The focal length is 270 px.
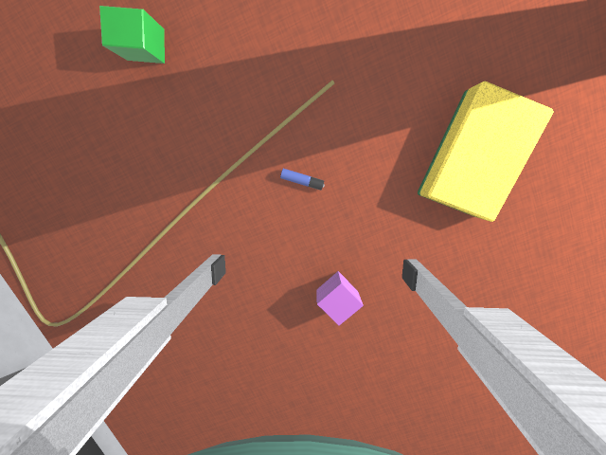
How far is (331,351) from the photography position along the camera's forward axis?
321 mm

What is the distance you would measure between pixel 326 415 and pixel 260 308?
0.168 meters

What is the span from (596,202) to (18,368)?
5.995 ft

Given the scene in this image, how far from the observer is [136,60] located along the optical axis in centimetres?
25.6

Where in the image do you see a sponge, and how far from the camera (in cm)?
(484,150), 24.0 cm

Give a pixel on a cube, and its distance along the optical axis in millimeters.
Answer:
[338,298], 270 millimeters

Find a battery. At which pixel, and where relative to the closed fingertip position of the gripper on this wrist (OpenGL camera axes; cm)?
[302, 179], offset (-0.6, 7.1, -11.3)

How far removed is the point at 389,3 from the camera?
24.3 centimetres

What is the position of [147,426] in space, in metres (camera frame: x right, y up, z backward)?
(-0.206, -0.263, -0.354)

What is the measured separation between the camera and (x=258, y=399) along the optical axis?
1.113 feet

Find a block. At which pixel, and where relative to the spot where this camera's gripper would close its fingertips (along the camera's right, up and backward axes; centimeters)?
(132, 34), offset (-15.0, 18.5, -7.0)

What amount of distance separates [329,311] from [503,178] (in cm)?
20.5

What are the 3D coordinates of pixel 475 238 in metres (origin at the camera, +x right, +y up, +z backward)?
(0.185, -0.012, -0.286)

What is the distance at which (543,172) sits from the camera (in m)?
0.270

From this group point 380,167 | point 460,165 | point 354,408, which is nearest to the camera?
point 460,165

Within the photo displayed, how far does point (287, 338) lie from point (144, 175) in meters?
0.243

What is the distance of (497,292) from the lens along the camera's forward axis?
0.979 feet

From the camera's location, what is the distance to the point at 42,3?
0.252 m

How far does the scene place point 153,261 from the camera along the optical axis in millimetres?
304

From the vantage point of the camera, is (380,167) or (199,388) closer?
(380,167)

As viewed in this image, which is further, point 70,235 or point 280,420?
point 280,420
